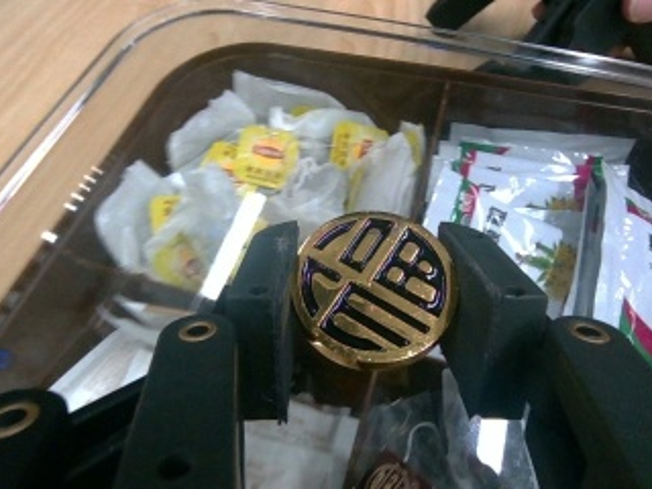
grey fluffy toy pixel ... not in the image
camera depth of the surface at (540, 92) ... 0.19m
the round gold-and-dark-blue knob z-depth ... 0.10m
